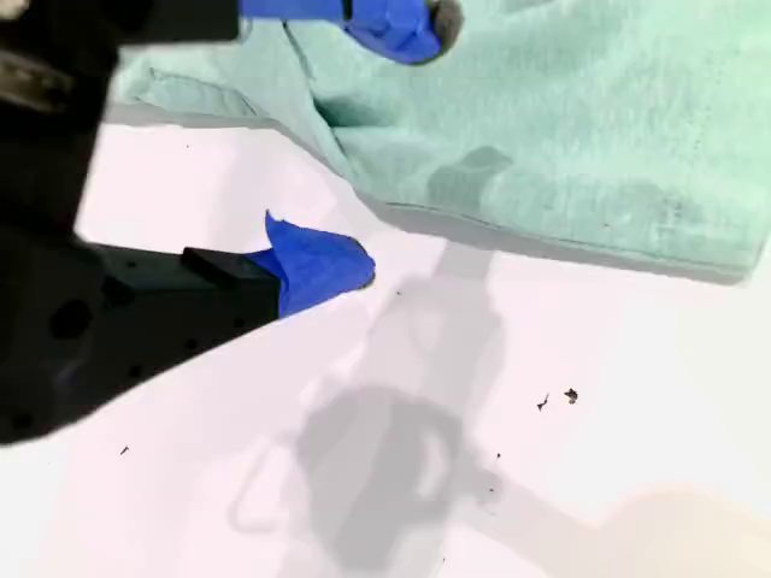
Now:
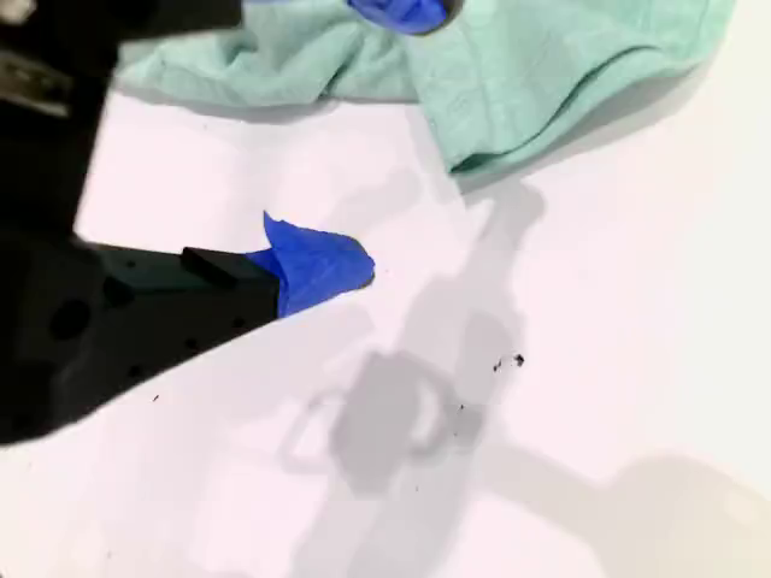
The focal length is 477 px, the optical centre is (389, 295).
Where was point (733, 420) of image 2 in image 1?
out of view
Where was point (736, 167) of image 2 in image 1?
out of view
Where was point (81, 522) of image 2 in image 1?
out of view
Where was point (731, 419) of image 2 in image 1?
out of view
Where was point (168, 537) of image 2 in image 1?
out of view
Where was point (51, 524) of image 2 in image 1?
out of view
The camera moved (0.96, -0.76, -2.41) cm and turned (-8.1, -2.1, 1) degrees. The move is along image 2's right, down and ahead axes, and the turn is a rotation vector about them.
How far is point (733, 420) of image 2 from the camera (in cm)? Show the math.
Same point in image 1: out of view, so can't triangulate
Estimated depth ~ 11.3 cm
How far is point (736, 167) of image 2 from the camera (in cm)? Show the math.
Same point in image 1: out of view, so can't triangulate
Estimated depth ~ 12.0 cm
